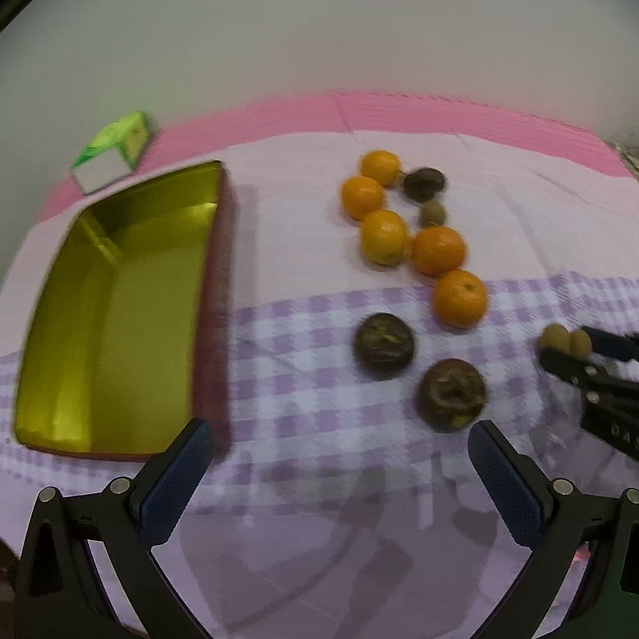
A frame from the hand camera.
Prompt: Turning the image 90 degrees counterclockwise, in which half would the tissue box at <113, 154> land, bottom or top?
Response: Bottom.

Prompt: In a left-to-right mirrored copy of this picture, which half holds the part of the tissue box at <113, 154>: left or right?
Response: Right.

